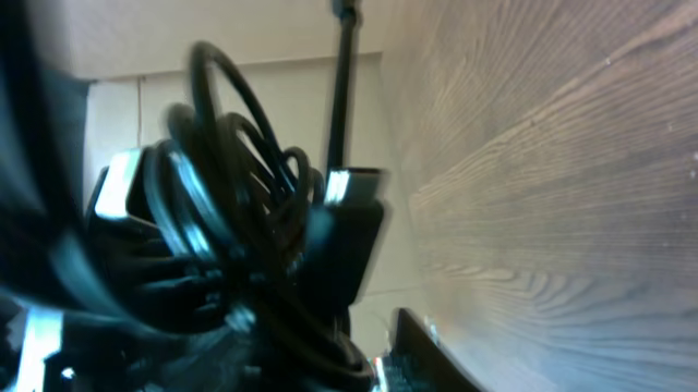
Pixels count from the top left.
(1) Which is the closer of the two, the spot at pixel (485, 80) or the spot at pixel (468, 243)?
Solution: the spot at pixel (485, 80)
(2) is the spot at pixel (447, 212) nearer to camera compared to the spot at pixel (124, 186)
Solution: no
(3) Depth to the spot at pixel (600, 136), please.
Solution: about 27.0 cm
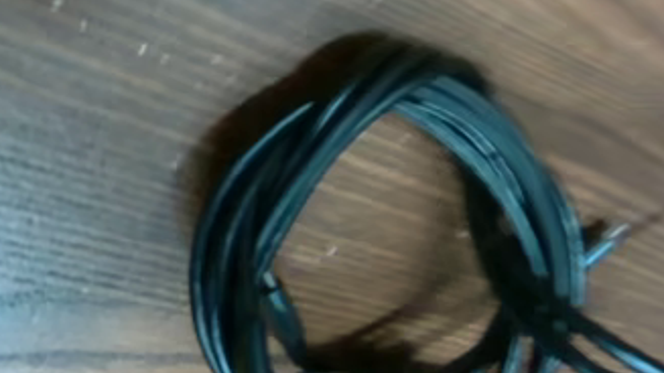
(4) Which is the closer of the two, the spot at pixel (82, 151) or the spot at pixel (642, 157)?
Solution: the spot at pixel (82, 151)
(5) is the spot at pixel (137, 35) nearer to camera compared to the spot at pixel (437, 323)
Solution: yes
(6) Depth to the spot at pixel (240, 167), please.
Solution: about 15.7 cm
